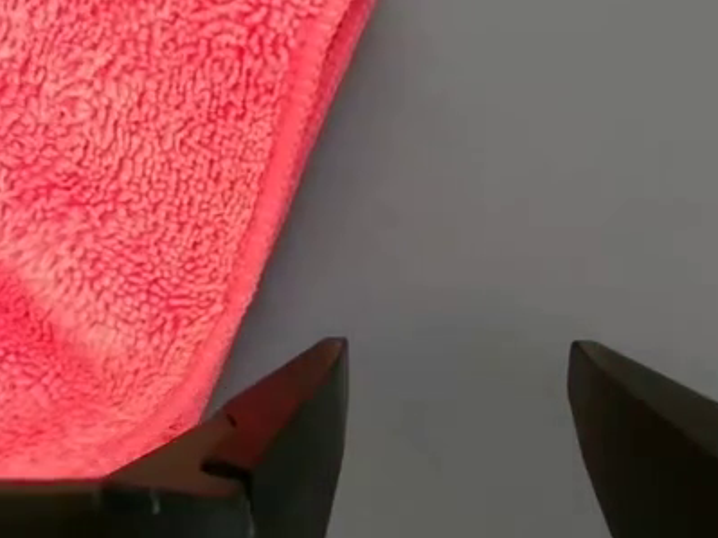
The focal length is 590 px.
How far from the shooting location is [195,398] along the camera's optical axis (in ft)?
0.38

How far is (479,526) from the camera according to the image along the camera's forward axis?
138mm

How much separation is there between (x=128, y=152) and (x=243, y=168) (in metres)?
0.03

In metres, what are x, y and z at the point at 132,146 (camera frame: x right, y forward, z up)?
(-0.046, 0.122, 0.025)

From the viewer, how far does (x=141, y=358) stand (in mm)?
118

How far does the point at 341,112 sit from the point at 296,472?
0.09m

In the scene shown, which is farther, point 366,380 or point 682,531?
point 366,380

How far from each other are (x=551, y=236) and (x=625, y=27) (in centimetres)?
5.4

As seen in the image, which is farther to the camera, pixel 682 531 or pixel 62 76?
pixel 62 76

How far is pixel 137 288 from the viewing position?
0.12 metres

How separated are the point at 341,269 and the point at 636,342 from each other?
74 mm

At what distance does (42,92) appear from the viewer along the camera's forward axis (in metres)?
0.12

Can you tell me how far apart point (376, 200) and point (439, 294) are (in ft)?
0.09

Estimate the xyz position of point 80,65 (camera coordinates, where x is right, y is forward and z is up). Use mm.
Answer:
(-56, 122, 41)

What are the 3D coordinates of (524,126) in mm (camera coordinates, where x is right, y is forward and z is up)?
(39, 137, 34)

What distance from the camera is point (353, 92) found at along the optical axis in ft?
0.45

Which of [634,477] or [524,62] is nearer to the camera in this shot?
[634,477]

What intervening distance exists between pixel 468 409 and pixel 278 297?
52mm

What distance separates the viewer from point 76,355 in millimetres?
119

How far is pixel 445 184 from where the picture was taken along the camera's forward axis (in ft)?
0.45

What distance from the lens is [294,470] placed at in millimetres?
75
